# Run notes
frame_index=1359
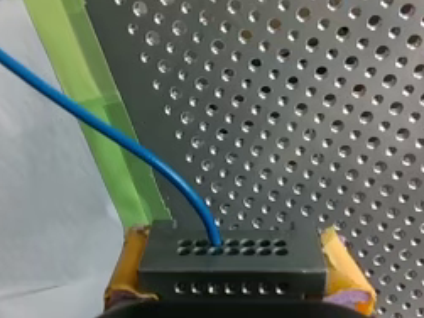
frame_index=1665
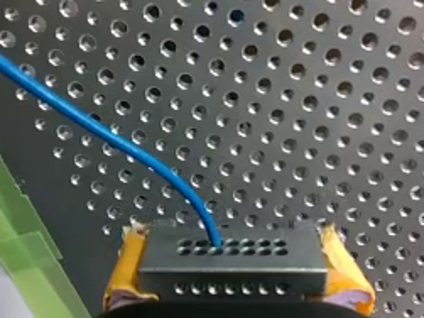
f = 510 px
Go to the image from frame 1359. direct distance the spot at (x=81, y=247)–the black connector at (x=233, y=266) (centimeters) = 36.2
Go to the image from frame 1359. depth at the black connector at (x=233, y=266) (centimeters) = 10.8
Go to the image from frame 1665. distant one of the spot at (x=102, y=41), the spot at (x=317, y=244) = spot at (x=102, y=41)
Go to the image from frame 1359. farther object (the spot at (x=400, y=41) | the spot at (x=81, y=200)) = spot at (x=81, y=200)
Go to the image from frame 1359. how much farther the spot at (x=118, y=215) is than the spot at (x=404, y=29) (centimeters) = 9.4
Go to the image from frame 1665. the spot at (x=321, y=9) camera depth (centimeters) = 26.9
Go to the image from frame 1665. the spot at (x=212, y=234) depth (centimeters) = 11.4
